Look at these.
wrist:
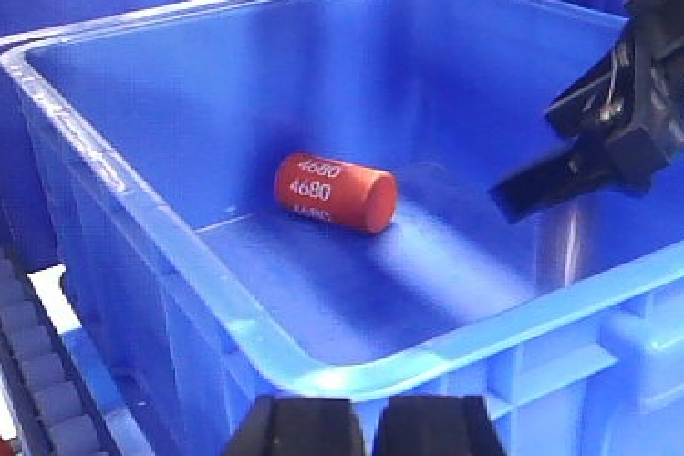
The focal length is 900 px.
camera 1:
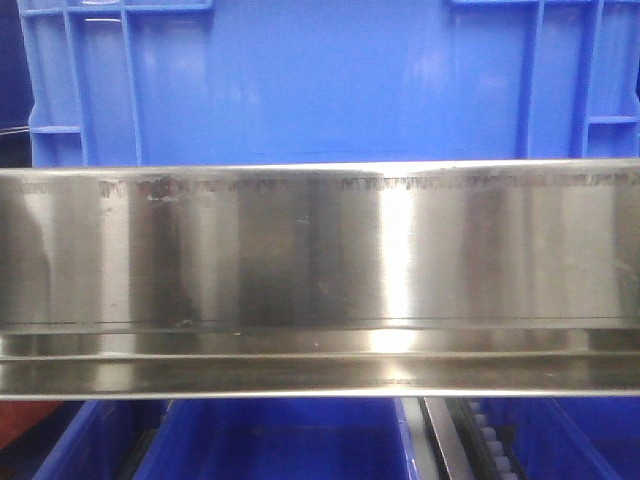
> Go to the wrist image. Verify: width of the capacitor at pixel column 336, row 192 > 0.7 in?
yes
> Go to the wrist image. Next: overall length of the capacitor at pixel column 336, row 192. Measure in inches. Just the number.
3.7
